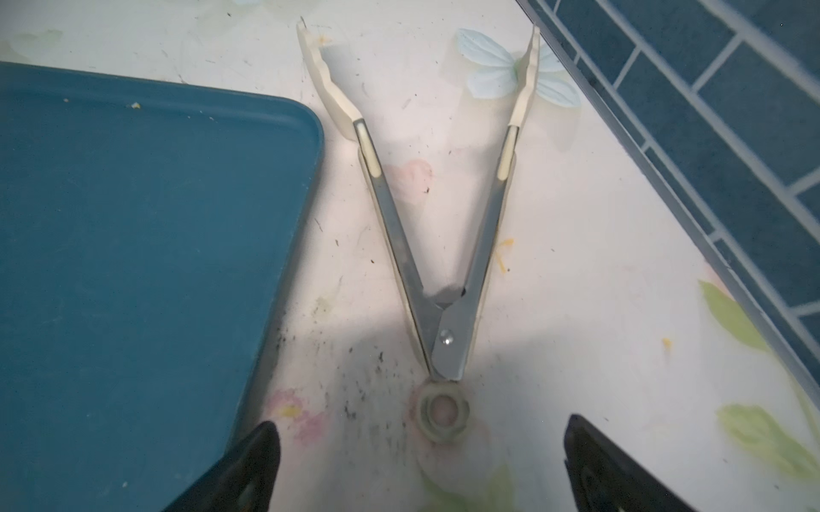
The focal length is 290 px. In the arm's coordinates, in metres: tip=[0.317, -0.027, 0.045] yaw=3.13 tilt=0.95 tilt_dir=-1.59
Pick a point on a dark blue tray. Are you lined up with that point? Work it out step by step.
Dark blue tray: pixel (155, 199)
Going straight down, the gripper lands at: (413, 432)
Error right in the image ≈ -0.139 m
Error up in the image ≈ 0.104 m
Image right, in the arm's axes = (cos(yaw), sin(yaw)) = (cos(3.13), sin(3.13)) = (-1.000, 0.012)
Image up, in the arm's axes = (-sin(yaw), cos(yaw)) = (-0.012, -1.000)
Move = error right × image right + error up × image up = -0.139 × (-1.000, 0.012) + 0.104 × (-0.012, -1.000) = (0.138, -0.106) m
Target = tip + move = (0.317, -0.027) + (0.138, -0.106) = (0.455, -0.133) m
Length of the move = √(0.138² + (-0.106)²) = 0.174 m
Lined up (within 0.02 m)? 0.174 ≥ 0.02, so no
